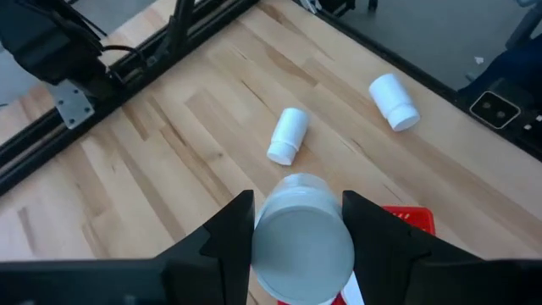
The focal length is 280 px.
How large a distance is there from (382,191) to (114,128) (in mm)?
426

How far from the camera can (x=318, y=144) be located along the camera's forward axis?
0.383 metres

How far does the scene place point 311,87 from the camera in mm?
420

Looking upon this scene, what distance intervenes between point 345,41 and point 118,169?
1.351 ft

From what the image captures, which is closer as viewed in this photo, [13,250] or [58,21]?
[58,21]

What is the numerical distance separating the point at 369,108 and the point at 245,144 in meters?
0.186

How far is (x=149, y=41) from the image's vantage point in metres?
0.490

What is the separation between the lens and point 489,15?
4.390ft

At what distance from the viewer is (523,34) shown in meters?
0.857

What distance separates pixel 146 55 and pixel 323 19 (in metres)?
0.318

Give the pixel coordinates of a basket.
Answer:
(417, 219)

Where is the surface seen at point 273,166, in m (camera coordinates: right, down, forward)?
(0.001, 0.015, 0.382)

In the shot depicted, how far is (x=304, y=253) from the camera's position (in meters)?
0.087

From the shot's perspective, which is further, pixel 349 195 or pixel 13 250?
pixel 13 250

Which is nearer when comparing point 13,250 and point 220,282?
point 220,282

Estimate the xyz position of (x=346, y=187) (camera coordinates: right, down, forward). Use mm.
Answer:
(95, 42, 354)

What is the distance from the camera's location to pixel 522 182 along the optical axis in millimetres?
320

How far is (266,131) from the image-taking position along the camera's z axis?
40.5 cm
